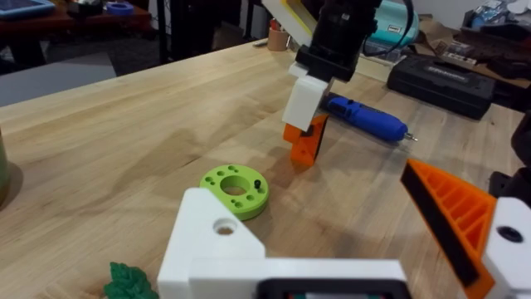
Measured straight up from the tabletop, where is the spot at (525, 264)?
22.5 cm

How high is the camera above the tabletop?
28.2 cm

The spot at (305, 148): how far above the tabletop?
2.8 cm

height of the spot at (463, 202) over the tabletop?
22.0 cm

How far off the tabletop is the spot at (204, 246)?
21.3 cm

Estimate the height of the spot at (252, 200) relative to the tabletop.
1.7 cm

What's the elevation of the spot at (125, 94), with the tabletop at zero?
0.0 cm

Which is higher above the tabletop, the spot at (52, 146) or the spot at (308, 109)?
the spot at (308, 109)

